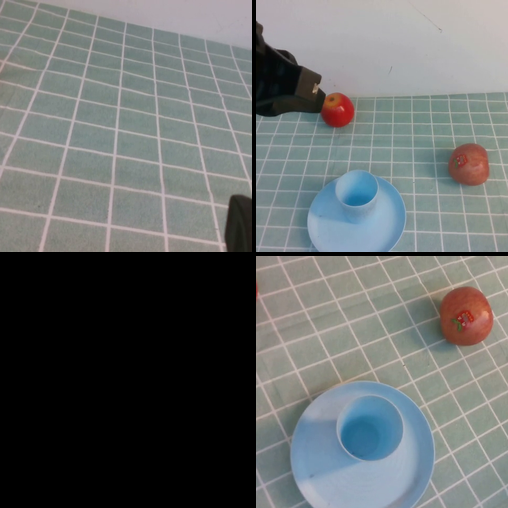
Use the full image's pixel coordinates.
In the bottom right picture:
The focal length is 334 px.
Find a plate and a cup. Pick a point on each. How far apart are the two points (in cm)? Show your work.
Plate: at (409, 477), depth ≈ 44.1 cm
Cup: at (369, 427), depth ≈ 43.6 cm
Gap across the image ≈ 8.4 cm
Depth gap = 44.1 − 43.6 = 0.5 cm
Total distance = √(gap across the image² + depth gap²) = √(8.4² + 0.5²) = 8.4 cm
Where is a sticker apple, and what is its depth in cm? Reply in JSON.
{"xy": [466, 315], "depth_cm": 46.6}
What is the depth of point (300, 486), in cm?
39.9
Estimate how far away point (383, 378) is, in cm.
47.3
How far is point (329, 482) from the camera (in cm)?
41.2
